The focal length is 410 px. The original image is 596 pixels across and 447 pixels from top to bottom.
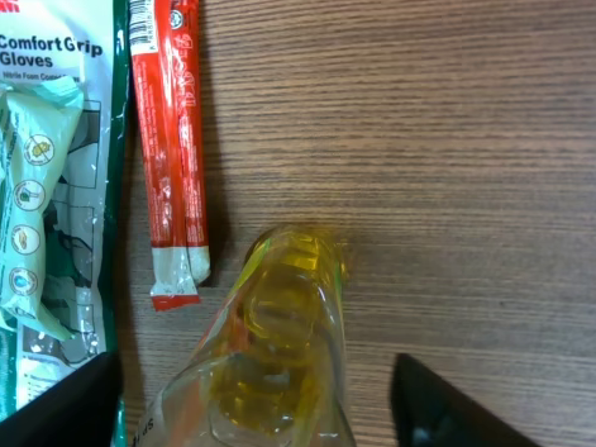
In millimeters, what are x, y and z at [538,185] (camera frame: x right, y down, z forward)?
(98, -16, 178)

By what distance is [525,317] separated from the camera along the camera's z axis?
7.51 inches

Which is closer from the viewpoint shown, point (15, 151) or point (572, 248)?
point (15, 151)

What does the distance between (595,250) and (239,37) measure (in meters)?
0.17

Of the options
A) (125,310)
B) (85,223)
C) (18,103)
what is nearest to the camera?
(18,103)

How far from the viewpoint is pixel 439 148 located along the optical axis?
177mm

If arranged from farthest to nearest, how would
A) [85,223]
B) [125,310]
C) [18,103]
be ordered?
1. [125,310]
2. [85,223]
3. [18,103]

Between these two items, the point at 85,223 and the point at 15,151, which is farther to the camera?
the point at 85,223

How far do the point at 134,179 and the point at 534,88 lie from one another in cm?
17.5

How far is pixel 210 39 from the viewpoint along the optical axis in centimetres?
17.4

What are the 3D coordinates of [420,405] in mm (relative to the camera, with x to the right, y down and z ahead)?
(23, 34, 80)

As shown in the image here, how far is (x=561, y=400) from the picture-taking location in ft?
0.65

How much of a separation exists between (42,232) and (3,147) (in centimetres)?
3.8

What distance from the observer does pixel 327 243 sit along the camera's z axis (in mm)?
189

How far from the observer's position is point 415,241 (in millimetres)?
187

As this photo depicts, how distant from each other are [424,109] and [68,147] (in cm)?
15.2

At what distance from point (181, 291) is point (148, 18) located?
11.8 centimetres

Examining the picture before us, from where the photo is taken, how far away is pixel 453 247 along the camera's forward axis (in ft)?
0.61

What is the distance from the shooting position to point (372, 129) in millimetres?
177

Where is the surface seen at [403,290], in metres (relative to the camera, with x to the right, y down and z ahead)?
(0.047, 0.030, 0.193)

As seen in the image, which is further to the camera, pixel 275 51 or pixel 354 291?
pixel 354 291

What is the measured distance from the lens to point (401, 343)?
0.20m
